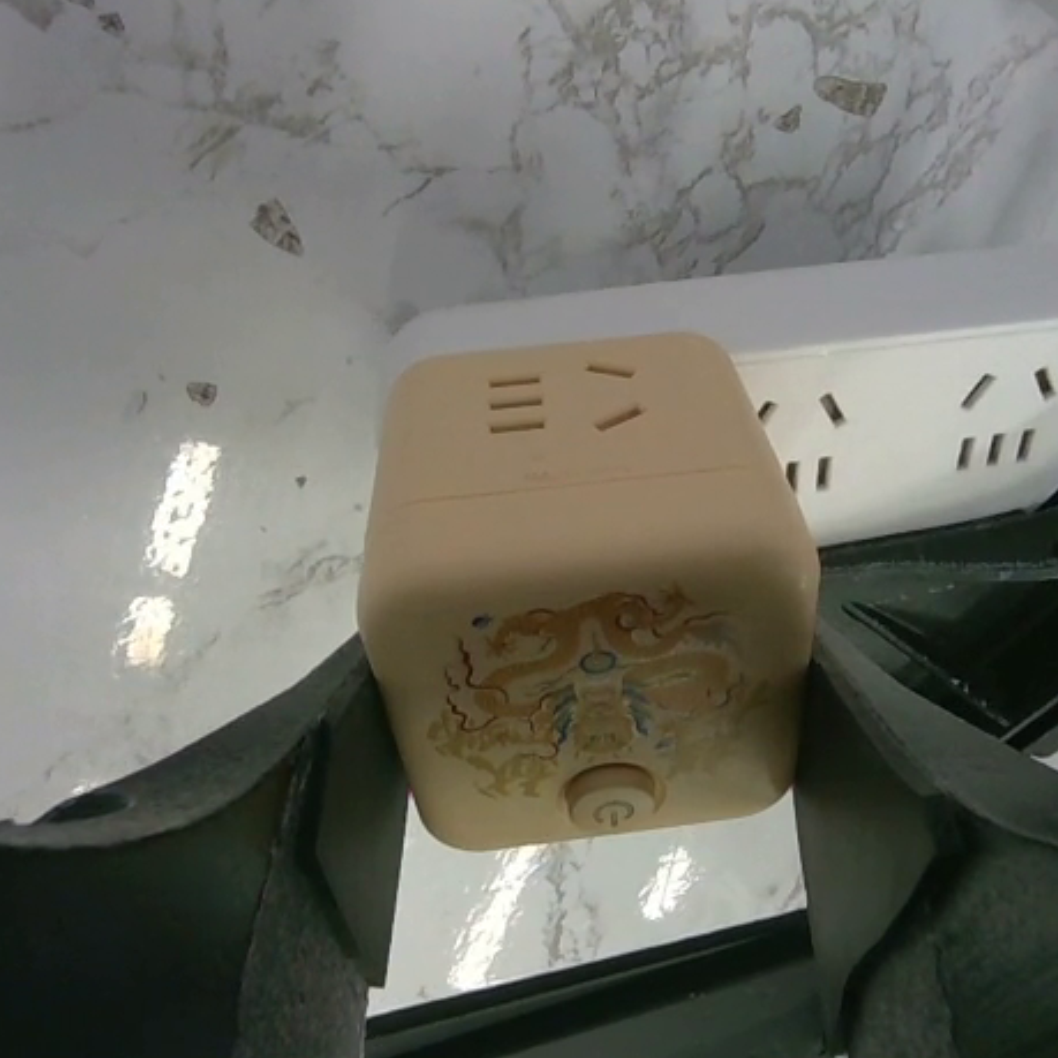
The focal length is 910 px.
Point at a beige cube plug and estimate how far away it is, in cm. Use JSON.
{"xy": [591, 588], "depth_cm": 10.6}
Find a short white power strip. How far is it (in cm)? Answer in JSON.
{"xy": [930, 393], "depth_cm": 16.4}
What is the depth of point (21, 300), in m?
0.145
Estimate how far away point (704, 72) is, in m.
0.201
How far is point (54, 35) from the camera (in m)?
0.133
